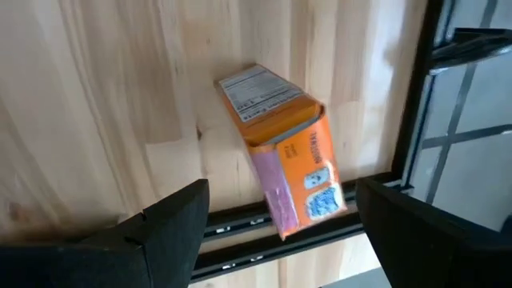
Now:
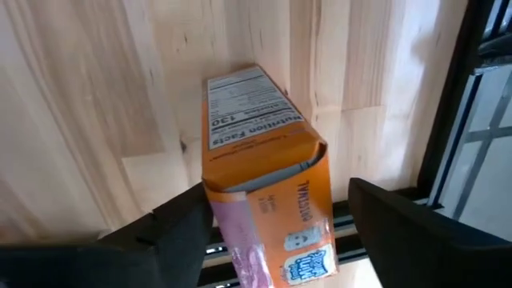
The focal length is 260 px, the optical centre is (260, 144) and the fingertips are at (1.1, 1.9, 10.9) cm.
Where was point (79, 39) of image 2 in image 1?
[119, 38]
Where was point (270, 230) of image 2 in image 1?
[294, 172]
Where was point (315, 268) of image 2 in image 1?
[329, 204]
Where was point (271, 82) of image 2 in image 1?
[274, 75]
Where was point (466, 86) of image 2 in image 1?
[425, 84]
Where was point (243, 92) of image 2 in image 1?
[254, 84]
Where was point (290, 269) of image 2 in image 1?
[310, 205]
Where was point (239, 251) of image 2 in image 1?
[273, 192]
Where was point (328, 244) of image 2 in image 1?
[336, 183]
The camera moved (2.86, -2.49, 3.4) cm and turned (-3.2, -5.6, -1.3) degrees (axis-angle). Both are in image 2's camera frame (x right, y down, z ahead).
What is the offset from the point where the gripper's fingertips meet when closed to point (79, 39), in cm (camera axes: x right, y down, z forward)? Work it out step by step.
In image 1: (119, 38)
Lens distortion: small
With the camera's turn undone = (119, 38) rotated by (3.2, 5.6, 1.3) degrees = (150, 23)
Shift in x = 150 − 79 = 71 px
Pixels from centre = 150 − 260 = -110 px
Depth = (focal length × move right − pixels from centre × move ahead) / shift = (260 × 2.86 − (-110) × 3.4) / 71 = (743.6 − (-374)) / 71 = 1117.6 / 71 = 15.7 cm
Right of the camera ≈ -11.1 cm
Down from the camera ≈ -6.4 cm
Offset = (right, down, depth) − fingertips = (-11.1, -6.4, 15.7) − (1.1, 1.9, 10.9) = (-12.2, -8.3, 4.8) cm
Is that point where the fingertips would close? no
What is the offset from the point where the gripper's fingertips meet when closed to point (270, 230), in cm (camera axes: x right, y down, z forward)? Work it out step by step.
In image 1: (294, 172)
Lens distortion: small
With the camera's turn undone = (294, 172) rotated by (3.2, 5.6, 1.3) degrees = (320, 159)
Shift in y = 159 − 230 = -71 px
Pixels from centre = 159 − 144 = 15 px
Depth = (focal length × move down − pixels from centre × move ahead) / shift = (260 × (-2.49) − 15 × 3.4) / (-71) = (-647.4 − 51) / (-71) = -698.4 / (-71) = 9.8 cm
Right of the camera = (x − centre x) × depth / focal length = (270 − 260) × 9.8 / 260 = 0.4 cm
Down from the camera = (y − centre y) × depth / focal length = (230 − 144) × 9.8 / 260 = 3.2 cm
Offset = (right, down, depth) − fingertips = (0.4, 3.2, 9.8) − (1.1, 1.9, 10.9) = (-0.7, 1.3, -1.1) cm
Is that point where the fingertips would close? yes
